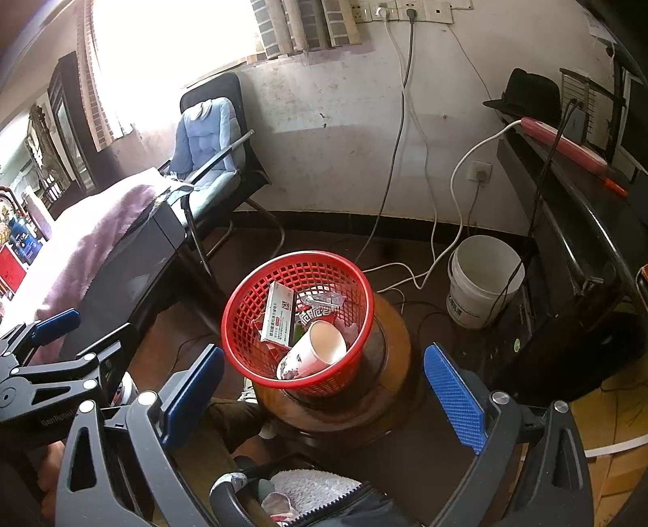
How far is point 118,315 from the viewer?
0.241m

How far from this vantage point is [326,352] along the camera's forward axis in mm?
294

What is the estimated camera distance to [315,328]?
308mm

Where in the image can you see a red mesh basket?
[239, 320]

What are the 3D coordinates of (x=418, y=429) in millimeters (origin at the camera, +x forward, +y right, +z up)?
(652, 299, -491)

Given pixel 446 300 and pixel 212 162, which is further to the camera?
pixel 446 300

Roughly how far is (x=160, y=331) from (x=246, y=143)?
0.976m

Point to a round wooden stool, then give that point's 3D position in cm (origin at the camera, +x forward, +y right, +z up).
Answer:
(397, 345), at (44.3, 13.4, -12.9)

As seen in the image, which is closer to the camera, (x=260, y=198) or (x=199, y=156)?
(x=199, y=156)

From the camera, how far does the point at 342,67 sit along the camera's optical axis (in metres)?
0.631

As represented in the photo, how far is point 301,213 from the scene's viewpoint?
1.244 metres

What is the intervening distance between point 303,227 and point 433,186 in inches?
27.63

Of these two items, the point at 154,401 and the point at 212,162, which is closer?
the point at 154,401

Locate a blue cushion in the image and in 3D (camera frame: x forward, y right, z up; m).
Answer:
(207, 142), at (0.868, -0.508, 0.572)

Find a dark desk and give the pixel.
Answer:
(567, 211)

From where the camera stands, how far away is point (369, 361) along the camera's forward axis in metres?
0.431

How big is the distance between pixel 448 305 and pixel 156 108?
1.710 meters

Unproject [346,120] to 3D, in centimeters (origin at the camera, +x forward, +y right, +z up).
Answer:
(80.1, 7.5, 58.1)

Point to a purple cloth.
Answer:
(101, 235)

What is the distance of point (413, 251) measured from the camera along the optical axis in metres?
1.093

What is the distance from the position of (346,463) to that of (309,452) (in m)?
0.125

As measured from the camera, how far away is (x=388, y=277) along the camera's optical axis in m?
1.043

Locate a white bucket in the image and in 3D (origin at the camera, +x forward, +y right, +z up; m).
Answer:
(482, 280), at (0.795, 0.581, -0.015)
